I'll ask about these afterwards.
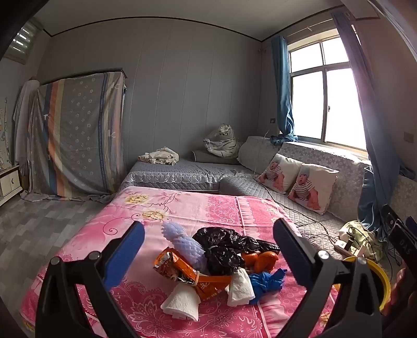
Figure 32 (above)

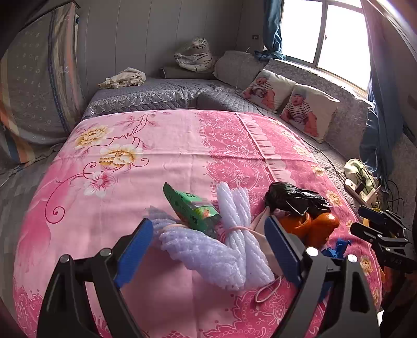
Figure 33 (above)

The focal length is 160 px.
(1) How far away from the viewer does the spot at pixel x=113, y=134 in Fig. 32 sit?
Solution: Around 1.63 m.
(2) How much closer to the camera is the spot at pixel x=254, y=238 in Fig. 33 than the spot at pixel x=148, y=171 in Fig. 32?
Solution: 1.34 m.
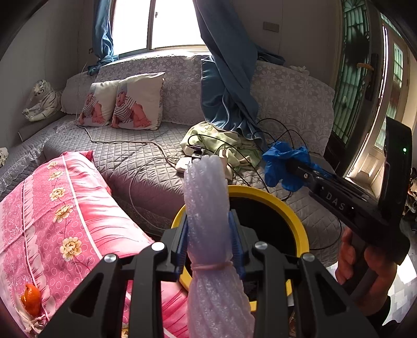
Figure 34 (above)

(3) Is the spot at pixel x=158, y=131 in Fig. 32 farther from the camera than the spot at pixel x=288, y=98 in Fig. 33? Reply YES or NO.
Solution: YES.
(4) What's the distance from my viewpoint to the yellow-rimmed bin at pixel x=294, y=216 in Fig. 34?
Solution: Around 0.31 m.
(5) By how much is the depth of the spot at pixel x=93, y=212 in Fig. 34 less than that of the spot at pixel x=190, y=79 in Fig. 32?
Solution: 1.93 m.
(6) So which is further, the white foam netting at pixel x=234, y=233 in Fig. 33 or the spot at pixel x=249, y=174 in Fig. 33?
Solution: The spot at pixel x=249, y=174 in Fig. 33.
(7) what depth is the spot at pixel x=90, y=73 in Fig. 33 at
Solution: Around 1.25 m.
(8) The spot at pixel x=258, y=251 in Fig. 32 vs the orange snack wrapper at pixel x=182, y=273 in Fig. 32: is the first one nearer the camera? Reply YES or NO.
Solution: NO.
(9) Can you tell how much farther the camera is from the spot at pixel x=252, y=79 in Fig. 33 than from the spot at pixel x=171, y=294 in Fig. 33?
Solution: Around 1.27 m.
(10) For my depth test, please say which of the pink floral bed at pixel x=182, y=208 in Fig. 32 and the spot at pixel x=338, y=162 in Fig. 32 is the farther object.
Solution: The spot at pixel x=338, y=162 in Fig. 32.
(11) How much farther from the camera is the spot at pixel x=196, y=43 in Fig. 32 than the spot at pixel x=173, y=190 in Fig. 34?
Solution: 1.51 m.
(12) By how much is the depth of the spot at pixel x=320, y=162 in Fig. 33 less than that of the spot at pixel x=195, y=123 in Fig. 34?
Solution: 0.32 m.
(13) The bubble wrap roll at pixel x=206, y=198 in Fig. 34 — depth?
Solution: Around 0.10 m.
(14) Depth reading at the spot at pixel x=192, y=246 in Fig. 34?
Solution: Around 0.09 m.
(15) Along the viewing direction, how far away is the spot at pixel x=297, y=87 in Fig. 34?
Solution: Around 0.72 m.
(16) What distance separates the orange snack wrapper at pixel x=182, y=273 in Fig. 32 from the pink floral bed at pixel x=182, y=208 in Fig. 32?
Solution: Around 0.37 m.
